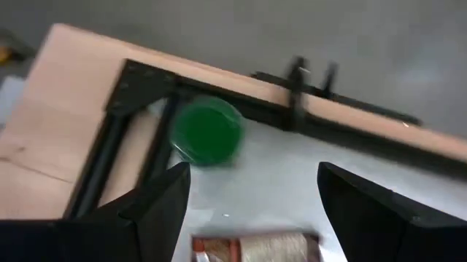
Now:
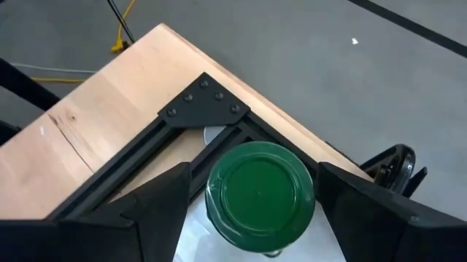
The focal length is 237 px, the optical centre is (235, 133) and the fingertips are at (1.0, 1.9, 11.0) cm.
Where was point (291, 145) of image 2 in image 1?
[224, 90]
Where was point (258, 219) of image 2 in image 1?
[216, 146]
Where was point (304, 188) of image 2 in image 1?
[235, 120]
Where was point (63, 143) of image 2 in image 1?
[28, 174]
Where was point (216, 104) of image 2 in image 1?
[149, 82]
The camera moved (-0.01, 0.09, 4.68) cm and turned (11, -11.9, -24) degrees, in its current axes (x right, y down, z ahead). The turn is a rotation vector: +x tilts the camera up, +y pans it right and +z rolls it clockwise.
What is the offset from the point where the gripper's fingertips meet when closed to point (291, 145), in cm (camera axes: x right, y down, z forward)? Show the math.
Same point in image 1: (224, 90)
Lens distortion: small
Without the rotation = (224, 90) rotated by (-11, 11.9, 24) degrees = (281, 144)
Disparity in x = 281 - 291 = -10 px
Pixels from centre = 281 - 235 = 46 px
Depth = (focal length * move right - pixels from centre * move ahead) / disparity = (237 * (-0.01) - 46 * 4.68) / (-10) = (-2.37 - 215.28) / (-10) = -217.65 / (-10) = 21.8 cm
Right of the camera = (x - centre x) * depth / focal length = (291 - 235) * 21.8 / 237 = 5.2 cm
Down from the camera = (y - centre y) * depth / focal length = (145 - 133) * 21.8 / 237 = 1.1 cm
Offset = (right, down, depth) - fingertips = (5.2, 1.1, 21.8) - (1.0, 1.9, 11.0) = (4.2, -0.8, 10.8) cm
Between the fingers? no
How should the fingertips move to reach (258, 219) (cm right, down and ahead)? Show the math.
Same point in image 1: (216, 146)
Lens distortion: small
Without the rotation = (216, 146) rotated by (-11, 11.9, 24) degrees = (251, 193)
Disparity in y = 193 - 219 = -26 px
Pixels from centre = 193 - 133 = 60 px
Depth = (focal length * move down - pixels from centre * move ahead) / disparity = (237 * 0.09 - 60 * 4.68) / (-26) = (21.33 - 280.8) / (-26) = -259.47 / (-26) = 10.0 cm
Right of the camera = (x - centre x) * depth / focal length = (258 - 235) * 10.0 / 237 = 1.0 cm
Down from the camera = (y - centre y) * depth / focal length = (219 - 133) * 10.0 / 237 = 3.6 cm
Offset = (right, down, depth) - fingertips = (1.0, 3.6, 10.0) - (1.0, 1.9, 11.0) = (0.0, 1.7, -1.0) cm
Between the fingers? maybe
